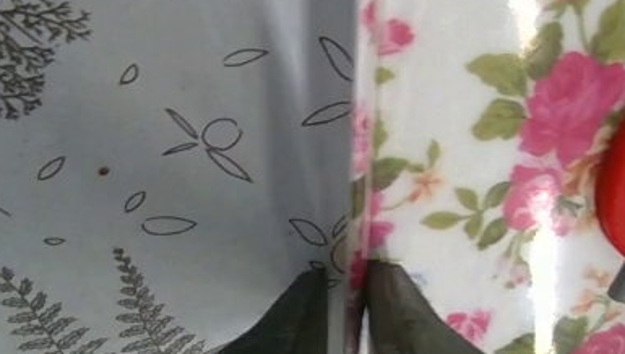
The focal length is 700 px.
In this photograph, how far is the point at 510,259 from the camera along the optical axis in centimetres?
16.0

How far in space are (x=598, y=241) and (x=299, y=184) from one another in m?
0.078

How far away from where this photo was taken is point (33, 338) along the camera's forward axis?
0.137 m

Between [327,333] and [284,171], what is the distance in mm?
36

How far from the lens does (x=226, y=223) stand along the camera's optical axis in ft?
0.447

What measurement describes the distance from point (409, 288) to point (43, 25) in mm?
73

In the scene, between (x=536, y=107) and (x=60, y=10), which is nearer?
(x=60, y=10)

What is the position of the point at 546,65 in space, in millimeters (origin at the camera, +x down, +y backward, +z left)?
(-22, -136, -46)

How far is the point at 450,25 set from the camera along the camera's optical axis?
0.127 meters

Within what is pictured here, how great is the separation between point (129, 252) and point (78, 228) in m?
0.011

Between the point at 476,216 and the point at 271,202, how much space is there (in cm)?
4.6

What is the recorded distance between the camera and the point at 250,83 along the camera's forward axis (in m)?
0.124

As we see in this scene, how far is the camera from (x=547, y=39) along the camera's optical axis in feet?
0.437

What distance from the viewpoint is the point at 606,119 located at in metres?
0.147

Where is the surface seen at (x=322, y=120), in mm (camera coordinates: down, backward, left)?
(-10, -131, -2)

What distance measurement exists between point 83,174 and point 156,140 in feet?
0.045

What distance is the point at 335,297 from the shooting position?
0.151 meters

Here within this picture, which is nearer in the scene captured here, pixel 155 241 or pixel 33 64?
pixel 33 64

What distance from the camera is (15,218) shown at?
0.409 feet

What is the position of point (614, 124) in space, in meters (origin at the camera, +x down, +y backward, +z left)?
(-0.012, -0.148, -0.066)

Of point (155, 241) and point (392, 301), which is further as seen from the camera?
point (155, 241)
